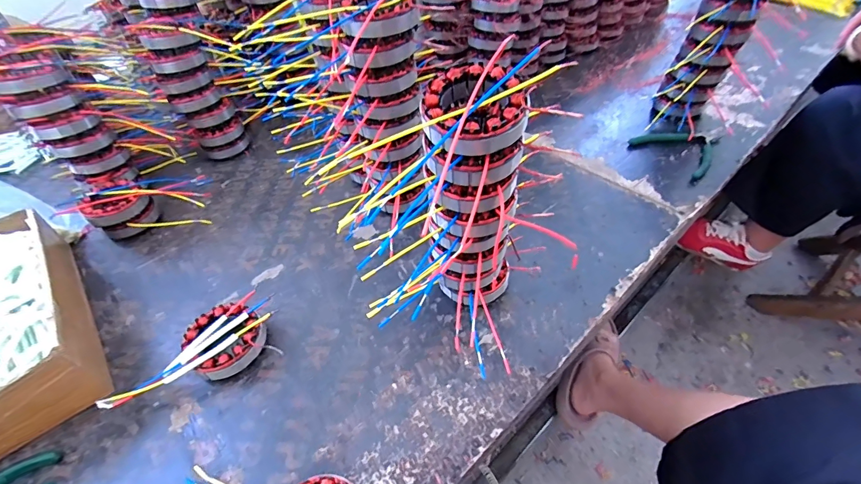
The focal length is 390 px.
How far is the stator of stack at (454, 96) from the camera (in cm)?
32.7
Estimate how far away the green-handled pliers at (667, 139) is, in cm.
65.5
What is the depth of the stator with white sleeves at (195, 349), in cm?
45.3
